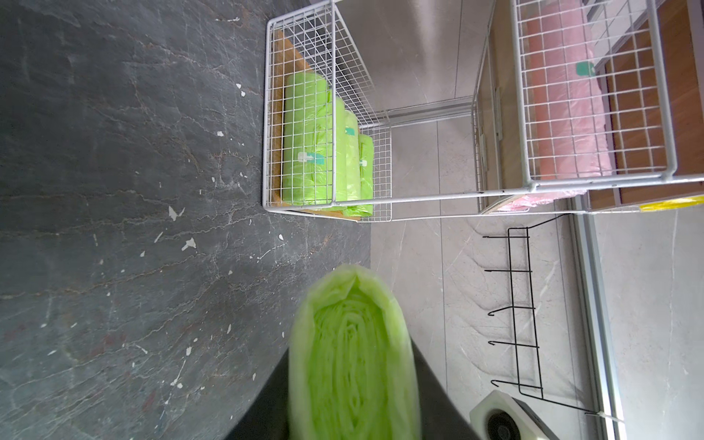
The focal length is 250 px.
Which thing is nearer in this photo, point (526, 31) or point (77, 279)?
point (77, 279)

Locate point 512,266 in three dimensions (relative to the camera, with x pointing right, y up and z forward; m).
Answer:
(0.384, -0.125, 0.585)

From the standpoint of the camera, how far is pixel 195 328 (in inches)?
7.29

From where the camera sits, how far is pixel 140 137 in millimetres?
155

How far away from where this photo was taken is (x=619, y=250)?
1.694 feet

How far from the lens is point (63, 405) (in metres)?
0.120

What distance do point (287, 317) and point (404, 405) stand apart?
0.259 meters

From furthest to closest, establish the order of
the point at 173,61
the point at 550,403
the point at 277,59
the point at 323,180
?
the point at 550,403 > the point at 277,59 > the point at 323,180 > the point at 173,61

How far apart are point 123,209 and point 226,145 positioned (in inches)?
3.66

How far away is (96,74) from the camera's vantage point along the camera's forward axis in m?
0.136

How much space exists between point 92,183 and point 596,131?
0.323 metres

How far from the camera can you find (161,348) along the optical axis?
0.162m

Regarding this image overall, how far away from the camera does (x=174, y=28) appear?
0.177 meters

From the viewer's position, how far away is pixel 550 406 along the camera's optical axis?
516mm

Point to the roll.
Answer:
[352, 362]

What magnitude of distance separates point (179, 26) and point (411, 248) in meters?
0.619

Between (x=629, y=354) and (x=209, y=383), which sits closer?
(x=209, y=383)

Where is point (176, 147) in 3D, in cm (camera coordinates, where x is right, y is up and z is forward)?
(-12.5, 4.2, 17.6)
